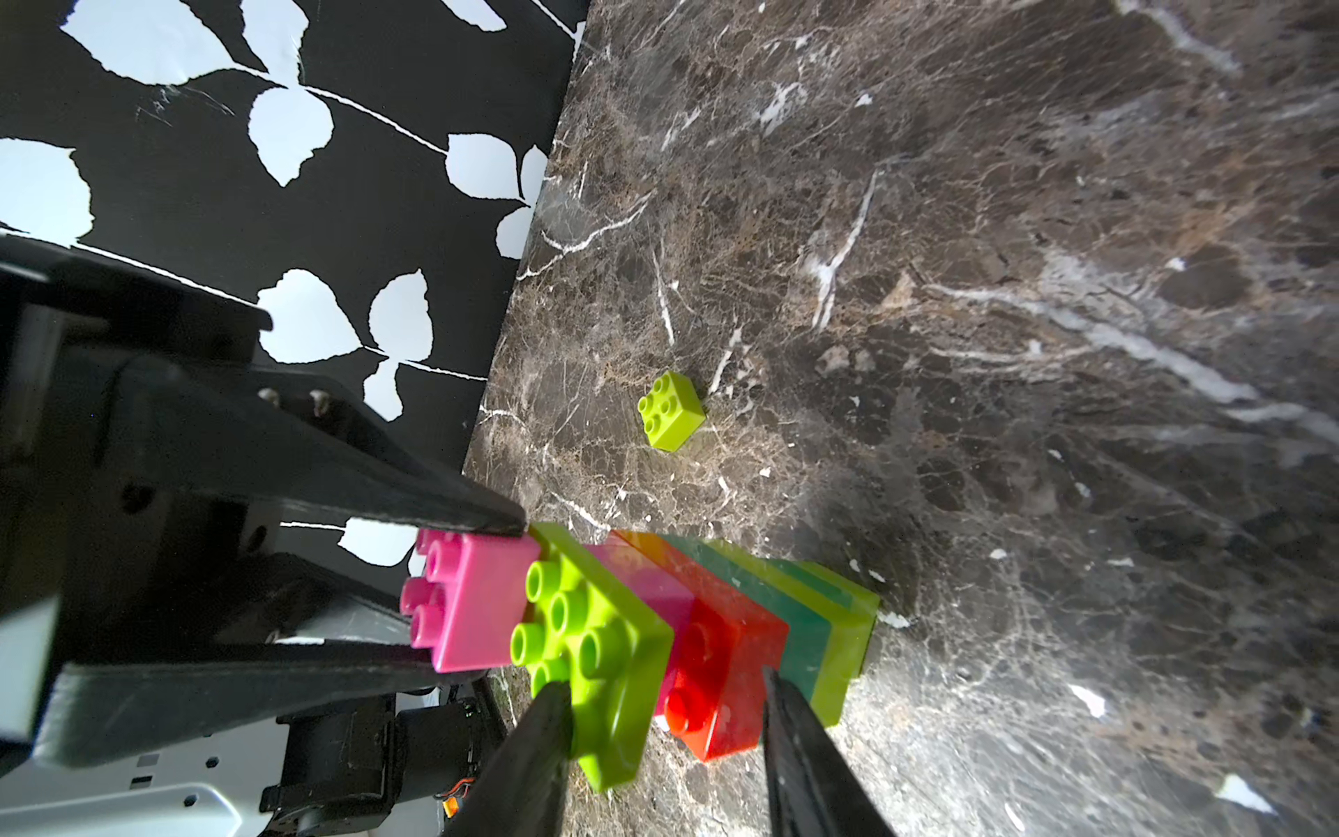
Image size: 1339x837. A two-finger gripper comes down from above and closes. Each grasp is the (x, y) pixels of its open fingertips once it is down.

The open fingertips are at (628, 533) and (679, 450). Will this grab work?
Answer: No

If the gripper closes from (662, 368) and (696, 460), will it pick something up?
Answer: Yes

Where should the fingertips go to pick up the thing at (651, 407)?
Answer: [[651, 456], [705, 366]]

